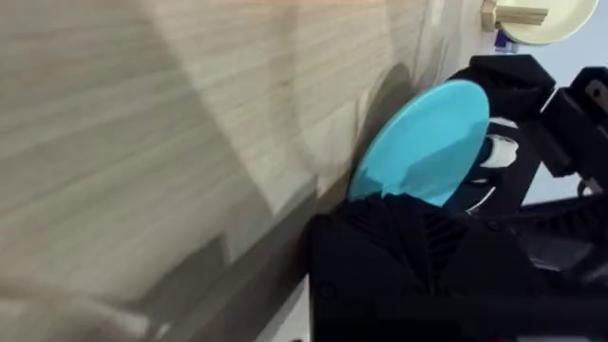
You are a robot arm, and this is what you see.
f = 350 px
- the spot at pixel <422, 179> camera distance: 21.5 centimetres
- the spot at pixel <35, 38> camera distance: 4.6 centimetres
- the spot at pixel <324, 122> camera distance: 13.4 centimetres
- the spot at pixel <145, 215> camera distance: 7.2 centimetres
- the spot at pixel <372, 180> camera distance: 19.2 centimetres
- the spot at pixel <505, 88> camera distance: 25.8 centimetres
